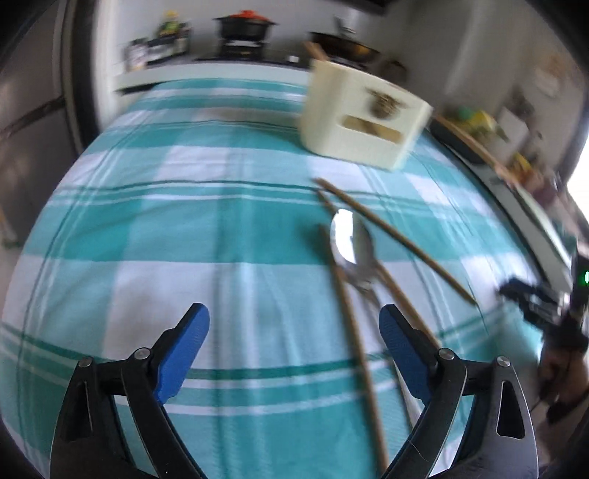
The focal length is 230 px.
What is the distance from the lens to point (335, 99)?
23.0 centimetres

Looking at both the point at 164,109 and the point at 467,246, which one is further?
the point at 164,109

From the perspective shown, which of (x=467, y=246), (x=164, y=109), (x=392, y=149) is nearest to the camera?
(x=467, y=246)

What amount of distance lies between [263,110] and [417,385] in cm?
44.4

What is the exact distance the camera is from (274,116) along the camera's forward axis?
36.0cm

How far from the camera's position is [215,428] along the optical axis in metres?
0.089

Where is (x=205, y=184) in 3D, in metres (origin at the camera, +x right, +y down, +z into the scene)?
(-0.086, -0.059, 0.209)

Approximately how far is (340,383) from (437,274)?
151mm

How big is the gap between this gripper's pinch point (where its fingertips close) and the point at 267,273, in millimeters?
39

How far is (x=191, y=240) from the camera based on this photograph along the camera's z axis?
0.542 ft

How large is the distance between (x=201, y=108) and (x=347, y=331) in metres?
0.421

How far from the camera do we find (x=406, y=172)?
33.1 centimetres

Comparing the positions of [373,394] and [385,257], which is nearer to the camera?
[373,394]

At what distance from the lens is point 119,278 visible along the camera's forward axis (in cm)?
12.9

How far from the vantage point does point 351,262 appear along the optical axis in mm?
174

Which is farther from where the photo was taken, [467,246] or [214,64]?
[214,64]

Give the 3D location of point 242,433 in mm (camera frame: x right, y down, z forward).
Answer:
(-28, 104, 91)

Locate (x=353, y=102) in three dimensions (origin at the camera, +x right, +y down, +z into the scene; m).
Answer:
(0.074, -0.172, 0.231)

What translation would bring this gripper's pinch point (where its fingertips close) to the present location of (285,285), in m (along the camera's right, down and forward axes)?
(-0.005, -0.005, 0.028)

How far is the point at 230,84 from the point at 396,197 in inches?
20.24

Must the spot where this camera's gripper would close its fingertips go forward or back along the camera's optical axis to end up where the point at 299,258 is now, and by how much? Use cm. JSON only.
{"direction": "forward", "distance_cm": 4.6}

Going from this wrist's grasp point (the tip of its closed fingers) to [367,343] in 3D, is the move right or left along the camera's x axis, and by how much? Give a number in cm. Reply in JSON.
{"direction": "right", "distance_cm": 5.2}

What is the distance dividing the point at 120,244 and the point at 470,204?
52.6 cm

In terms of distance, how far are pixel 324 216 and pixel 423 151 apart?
0.414 metres

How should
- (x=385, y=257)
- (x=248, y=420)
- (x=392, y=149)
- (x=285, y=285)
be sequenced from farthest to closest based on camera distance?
(x=392, y=149) → (x=385, y=257) → (x=285, y=285) → (x=248, y=420)

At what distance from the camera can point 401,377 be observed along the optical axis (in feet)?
0.416

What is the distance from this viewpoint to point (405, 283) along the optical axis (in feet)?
0.596
